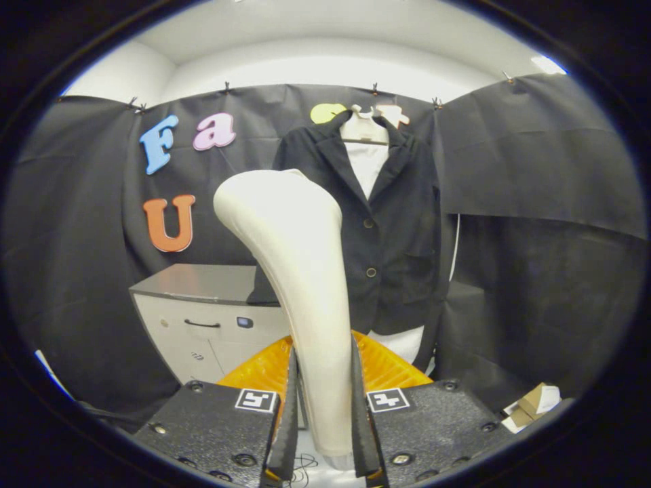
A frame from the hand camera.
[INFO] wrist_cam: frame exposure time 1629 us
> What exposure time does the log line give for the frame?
1629 us
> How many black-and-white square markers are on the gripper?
Two markers.
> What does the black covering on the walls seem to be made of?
It seems to be made of fabric.
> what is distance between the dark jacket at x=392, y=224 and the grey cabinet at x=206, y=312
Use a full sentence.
The 3D distance between the dark jacket at x=392, y=224 and the grey cabinet at x=206, y=312 comes to 21.8 inches.
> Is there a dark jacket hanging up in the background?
Yes, a dark jacket is hanging up in the background.
